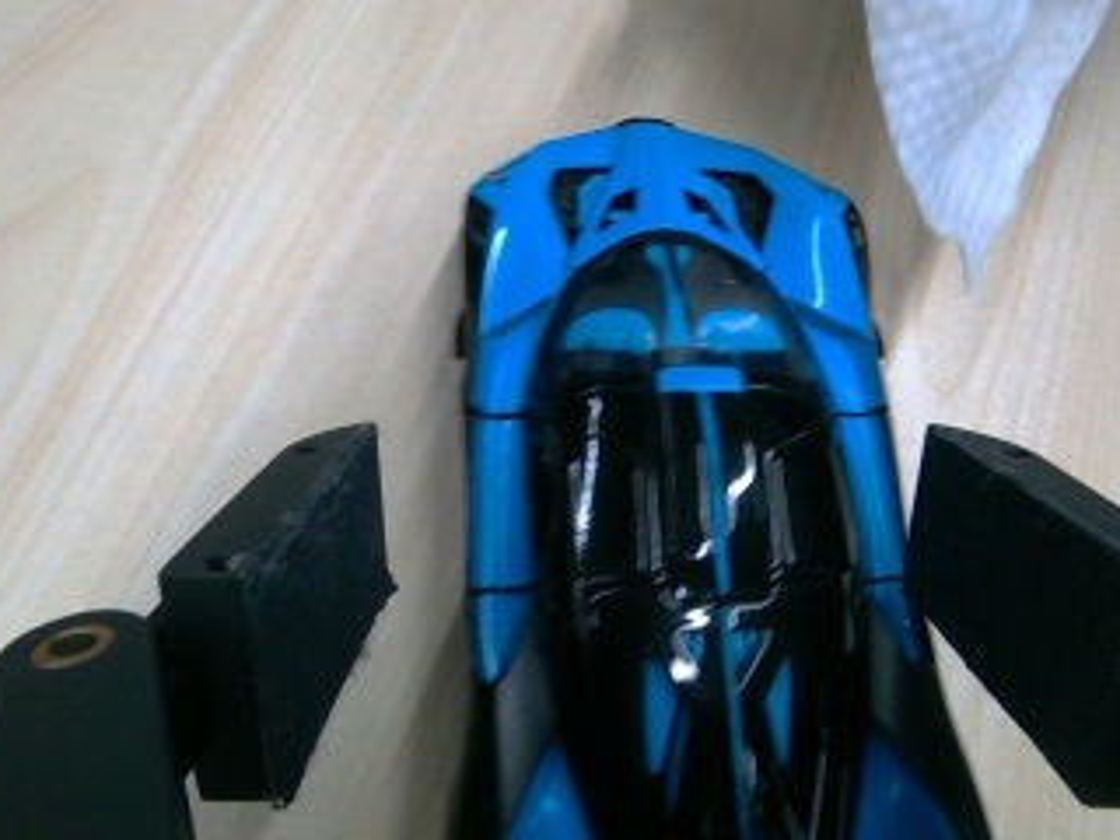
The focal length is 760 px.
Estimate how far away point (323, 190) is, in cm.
15.0
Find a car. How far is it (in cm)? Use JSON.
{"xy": [712, 705], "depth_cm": 7.9}
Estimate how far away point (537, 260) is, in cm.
10.5
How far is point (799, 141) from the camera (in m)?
0.162
